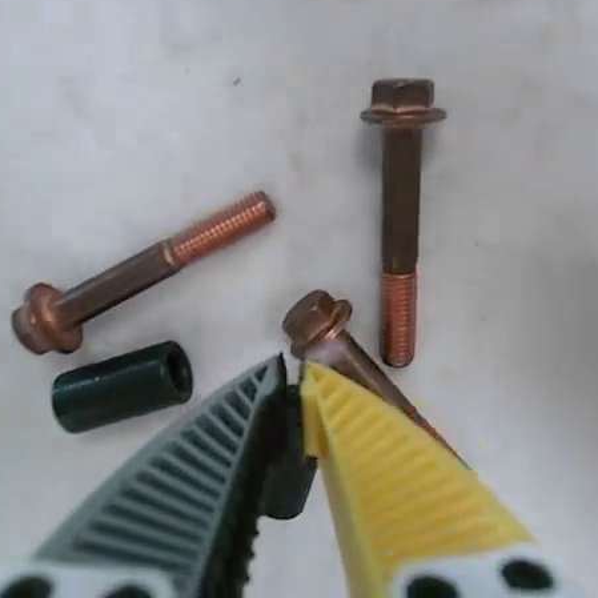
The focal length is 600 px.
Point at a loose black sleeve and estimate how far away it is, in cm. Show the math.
Location: (123, 386)
Opposite edges: (53, 408), (191, 367)
Size in pixels = sqrt((191 - 53)^2 + (408 - 367)^2) = 144 px
Actual size: about 4.1 cm
Depth = focal length * actual size / size in pixels = 600 * 4.1 / 144 = 17.1 cm
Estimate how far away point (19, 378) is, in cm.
18.9
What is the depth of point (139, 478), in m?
0.094
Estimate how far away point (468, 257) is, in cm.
16.7
